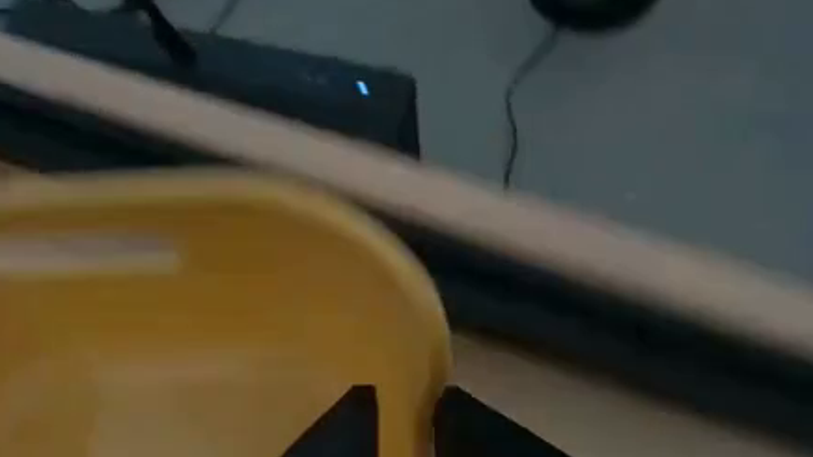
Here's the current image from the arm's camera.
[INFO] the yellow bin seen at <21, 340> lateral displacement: 98 mm to the left
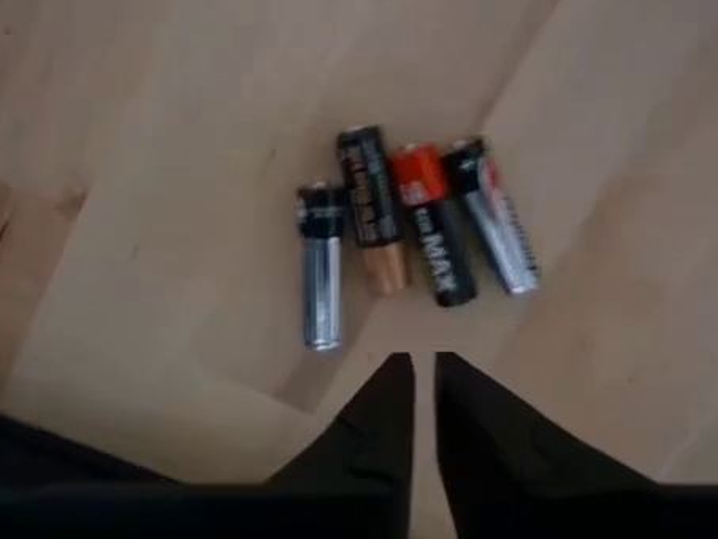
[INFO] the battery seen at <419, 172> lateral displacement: 4 mm to the right
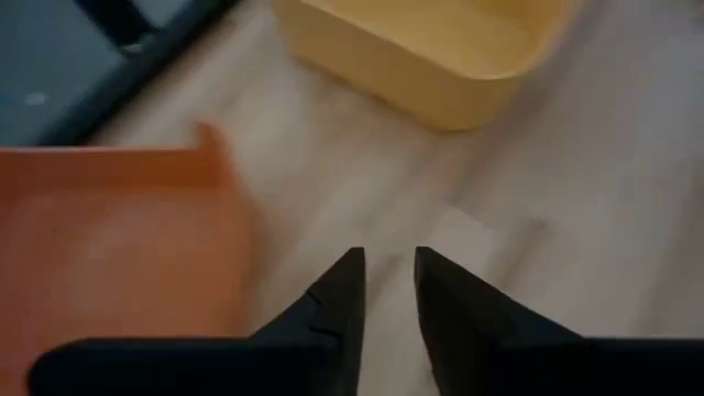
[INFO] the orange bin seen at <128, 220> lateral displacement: 176 mm to the left
